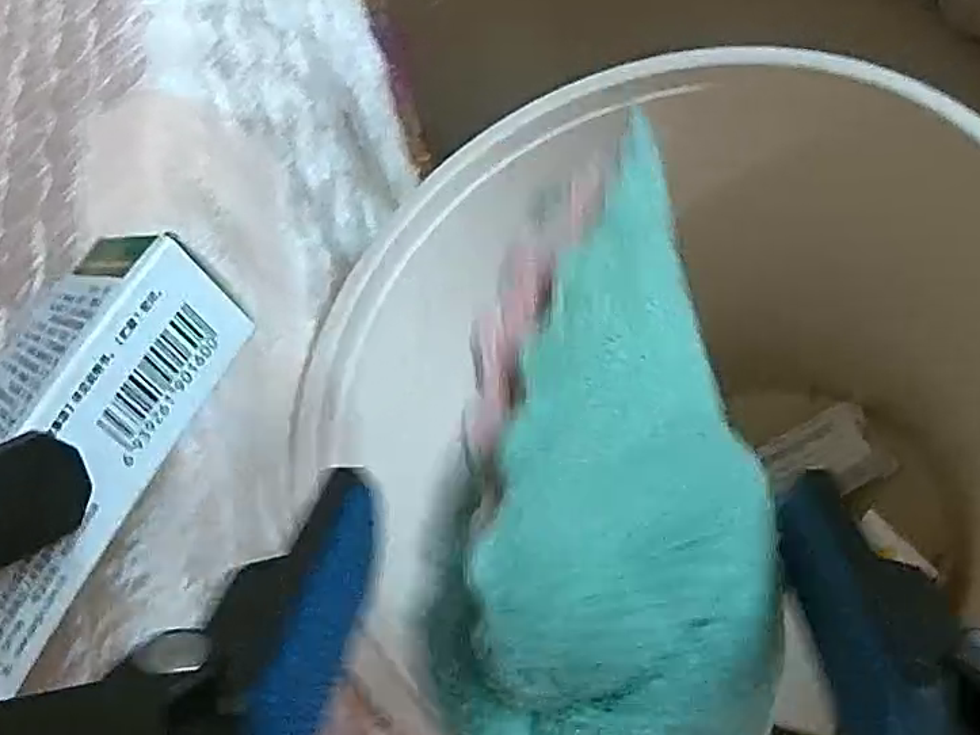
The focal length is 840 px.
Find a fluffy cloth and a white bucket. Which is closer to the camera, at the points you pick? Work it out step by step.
Fluffy cloth: at (599, 632), depth ≈ 9.0 cm
White bucket: at (870, 247), depth ≈ 33.7 cm
Compare the depths: 9.0 < 33.7
Closer to the camera: fluffy cloth
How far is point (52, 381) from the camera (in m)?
0.132
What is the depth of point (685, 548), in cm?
9.6
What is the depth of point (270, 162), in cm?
33.5
